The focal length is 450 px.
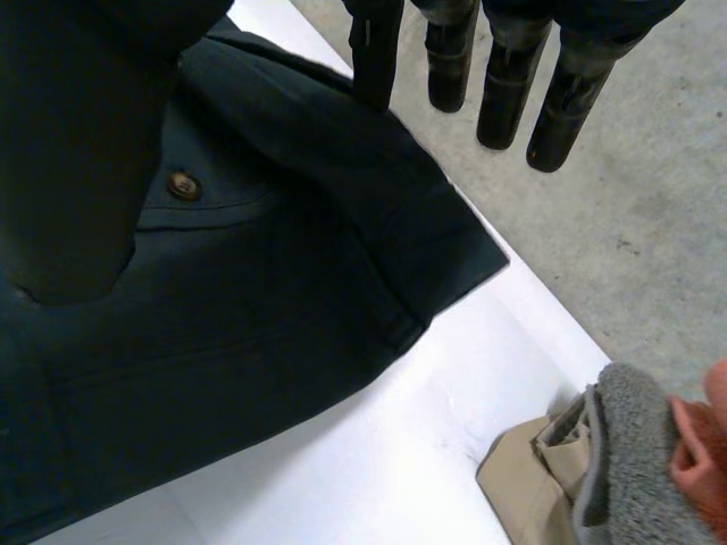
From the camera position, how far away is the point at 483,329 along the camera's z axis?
1.273ft

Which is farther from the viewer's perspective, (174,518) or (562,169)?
(562,169)

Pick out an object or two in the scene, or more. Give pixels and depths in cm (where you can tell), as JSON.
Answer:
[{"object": "slightly shiny button", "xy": [183, 185]}, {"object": "grey garment", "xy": [636, 455], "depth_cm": 23.2}]

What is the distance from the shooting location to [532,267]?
607 mm

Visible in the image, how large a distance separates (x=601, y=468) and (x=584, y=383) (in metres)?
0.24

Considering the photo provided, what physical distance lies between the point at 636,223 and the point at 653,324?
0.13m

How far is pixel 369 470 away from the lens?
217 millimetres

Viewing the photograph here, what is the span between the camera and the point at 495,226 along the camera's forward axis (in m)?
0.62

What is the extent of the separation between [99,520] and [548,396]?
35.0 centimetres

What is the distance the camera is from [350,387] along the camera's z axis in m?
0.23

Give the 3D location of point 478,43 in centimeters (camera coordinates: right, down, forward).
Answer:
(15.3, -29.0, 57.3)

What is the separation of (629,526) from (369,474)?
11.8 centimetres

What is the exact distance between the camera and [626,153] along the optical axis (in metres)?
0.52

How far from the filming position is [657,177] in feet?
1.69

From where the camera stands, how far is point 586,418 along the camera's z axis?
28.9cm

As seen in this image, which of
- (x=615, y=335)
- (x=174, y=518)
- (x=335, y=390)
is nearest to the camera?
(x=174, y=518)

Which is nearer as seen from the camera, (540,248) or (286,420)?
(286,420)

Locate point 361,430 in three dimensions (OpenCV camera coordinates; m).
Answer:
(0.001, 0.083, 0.230)
